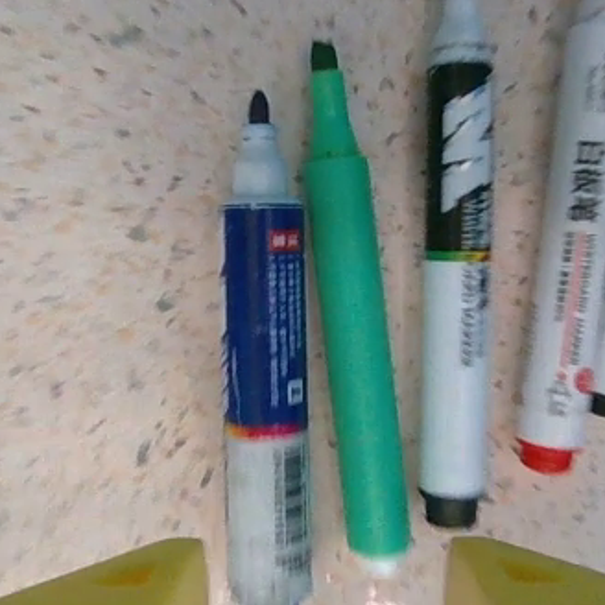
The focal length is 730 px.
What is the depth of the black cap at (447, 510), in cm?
17.2
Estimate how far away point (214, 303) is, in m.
0.171
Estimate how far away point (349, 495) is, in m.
0.168
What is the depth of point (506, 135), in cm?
17.8
